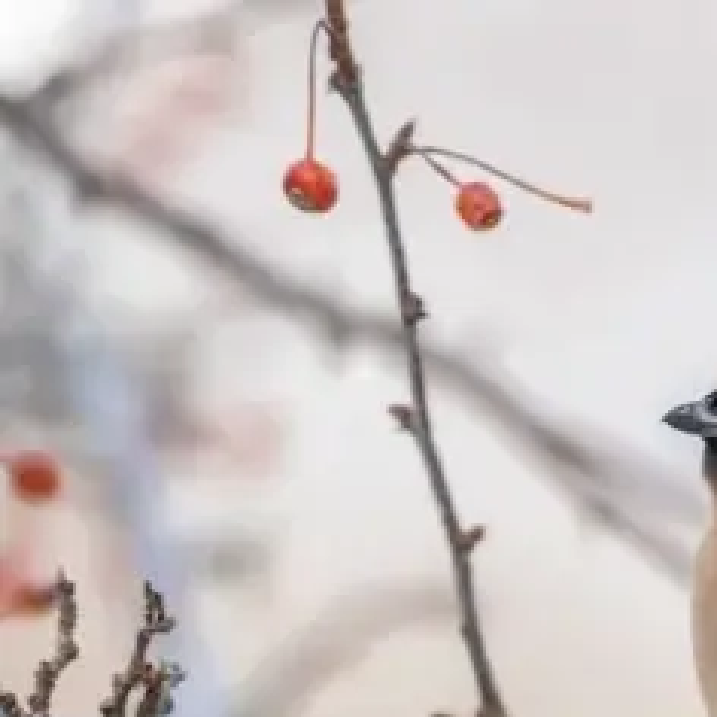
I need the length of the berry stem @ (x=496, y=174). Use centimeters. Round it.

2 cm, roughly.

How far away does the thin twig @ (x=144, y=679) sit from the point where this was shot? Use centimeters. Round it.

The depth is 41 cm.

